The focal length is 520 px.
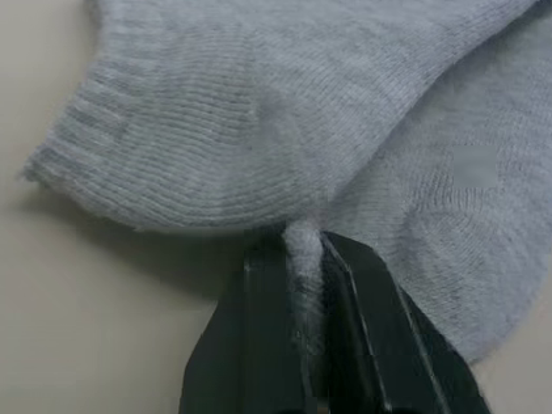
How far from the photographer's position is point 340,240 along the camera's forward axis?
85 mm

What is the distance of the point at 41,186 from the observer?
0.308 feet

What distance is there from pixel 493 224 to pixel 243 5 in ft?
0.23

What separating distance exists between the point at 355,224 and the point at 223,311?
4.0cm

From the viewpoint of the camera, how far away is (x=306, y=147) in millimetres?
91

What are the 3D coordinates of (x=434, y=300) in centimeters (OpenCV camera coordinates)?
(2.8, 1.7, 9.4)

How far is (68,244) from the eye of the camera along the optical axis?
92mm

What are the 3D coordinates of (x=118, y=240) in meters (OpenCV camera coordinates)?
(-0.029, 0.006, 0.092)

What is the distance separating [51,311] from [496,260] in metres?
0.08

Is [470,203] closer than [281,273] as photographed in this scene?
No

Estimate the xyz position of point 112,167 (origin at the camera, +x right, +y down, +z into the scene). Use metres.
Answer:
(-0.030, -0.007, 0.093)

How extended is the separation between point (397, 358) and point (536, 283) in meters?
0.05

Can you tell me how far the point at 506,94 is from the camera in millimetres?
125

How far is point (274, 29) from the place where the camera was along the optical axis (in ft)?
0.35

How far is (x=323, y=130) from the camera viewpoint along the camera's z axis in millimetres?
93

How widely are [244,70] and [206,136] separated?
15mm

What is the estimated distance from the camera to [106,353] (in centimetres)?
8.5

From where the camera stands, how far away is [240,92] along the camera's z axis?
0.316 feet
